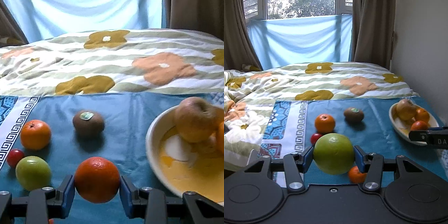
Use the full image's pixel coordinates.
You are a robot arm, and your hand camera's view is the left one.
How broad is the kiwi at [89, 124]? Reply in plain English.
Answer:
56 mm
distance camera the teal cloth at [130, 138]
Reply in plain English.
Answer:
345 mm, roughly.
